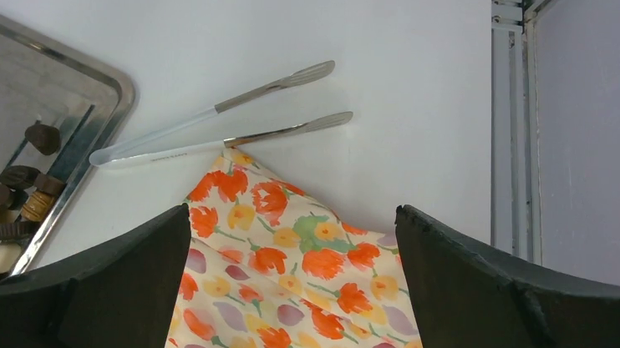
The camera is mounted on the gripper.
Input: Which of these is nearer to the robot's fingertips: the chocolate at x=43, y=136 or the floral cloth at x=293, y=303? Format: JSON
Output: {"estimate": "floral cloth"}
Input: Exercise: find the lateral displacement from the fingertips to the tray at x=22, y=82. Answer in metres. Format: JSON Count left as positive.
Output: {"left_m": 0.319}
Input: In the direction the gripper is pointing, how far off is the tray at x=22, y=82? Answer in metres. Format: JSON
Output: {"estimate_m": 0.265}
